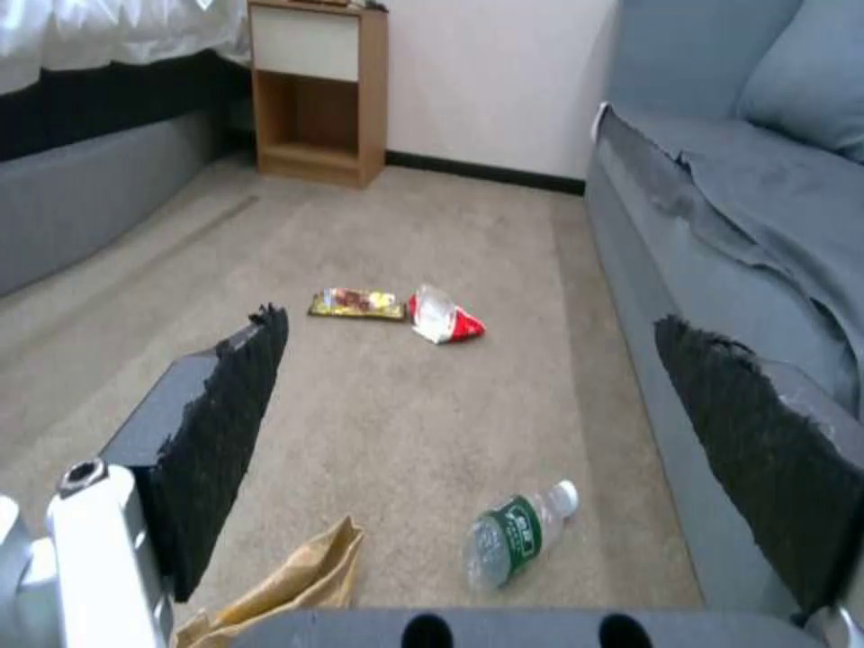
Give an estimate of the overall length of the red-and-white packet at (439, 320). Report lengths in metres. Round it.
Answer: Approximately 0.13 metres.
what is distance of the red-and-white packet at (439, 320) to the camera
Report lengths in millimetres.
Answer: Close to 891 millimetres.
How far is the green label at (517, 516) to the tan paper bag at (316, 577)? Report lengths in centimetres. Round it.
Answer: 23 centimetres
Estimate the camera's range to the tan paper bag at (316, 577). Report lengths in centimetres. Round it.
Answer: Roughly 46 centimetres from the viewpoint.
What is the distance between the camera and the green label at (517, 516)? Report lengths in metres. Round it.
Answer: 0.51 metres from the camera.
